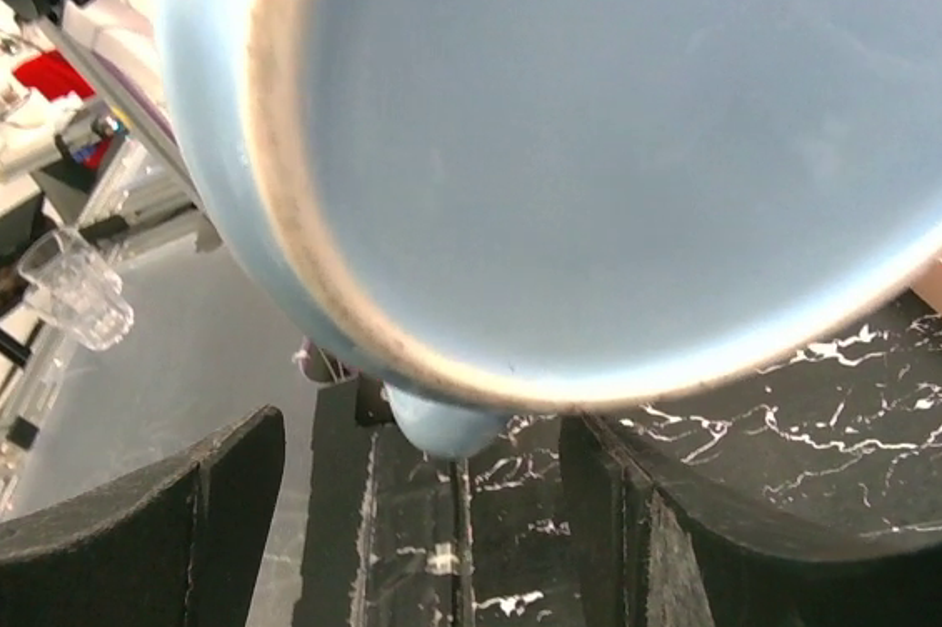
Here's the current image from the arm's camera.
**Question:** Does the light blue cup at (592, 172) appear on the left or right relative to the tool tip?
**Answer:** right

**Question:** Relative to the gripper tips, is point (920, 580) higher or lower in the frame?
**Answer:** lower

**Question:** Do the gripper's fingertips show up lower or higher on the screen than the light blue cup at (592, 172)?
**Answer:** lower

